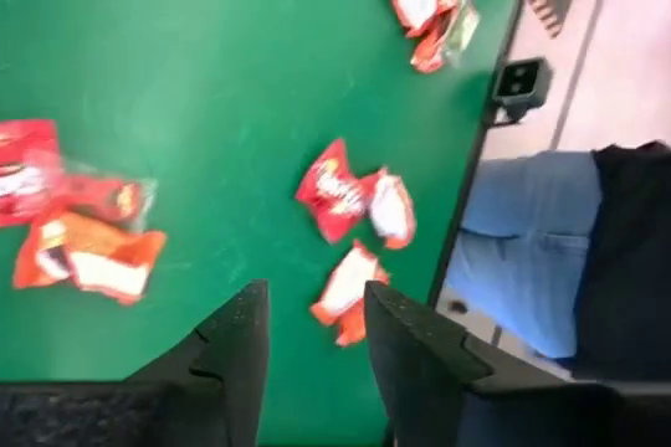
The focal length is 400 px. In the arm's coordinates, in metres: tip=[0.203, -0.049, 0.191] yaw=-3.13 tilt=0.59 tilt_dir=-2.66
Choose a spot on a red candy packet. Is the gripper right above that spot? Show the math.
Red candy packet: pixel (334, 194)
Going straight down, the gripper lands at: (155, 233)
Gap right in the picture ≈ 0.142 m
Gap up in the picture ≈ 0.025 m
Picture right, in the arm's axes = (cos(yaw), sin(yaw)) = (cos(-3.13), sin(-3.13)) = (-1.000, -0.012)
Picture up, in the arm's axes = (-sin(yaw), cos(yaw)) = (0.012, -1.000)
Move = gap right × picture right + gap up × picture up = 0.142 × (-1.000, -0.012) + 0.025 × (0.012, -1.000) = (-0.142, -0.027) m
Target = tip + move = (0.203, -0.049) + (-0.142, -0.027) = (0.061, -0.076) m
Length of the move = √((-0.142)² + (-0.027)²) = 0.145 m
Lined up (within 0.02 m)? 0.145 ≥ 0.02, so no
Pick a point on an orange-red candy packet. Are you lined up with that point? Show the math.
Orange-red candy packet: pixel (77, 248)
Going straight down, the gripper lands at: (155, 233)
Gap right in the picture ≈ -0.049 m
Gap up in the picture ≈ -0.003 m
Picture right, in the arm's axes = (cos(yaw), sin(yaw)) = (cos(-3.13), sin(-3.13)) = (-1.000, -0.012)
Picture up, in the arm's axes = (-sin(yaw), cos(yaw)) = (0.012, -1.000)
Move = gap right × picture right + gap up × picture up = -0.049 × (-1.000, -0.012) + (-0.003) × (0.012, -1.000) = (0.049, 0.004) m
Target = tip + move = (0.203, -0.049) + (0.049, 0.004) = (0.252, -0.045) m
Length of the move = √(0.049² + 0.004²) = 0.049 m
Lined up (within 0.02 m)? 0.049 ≥ 0.02, so no
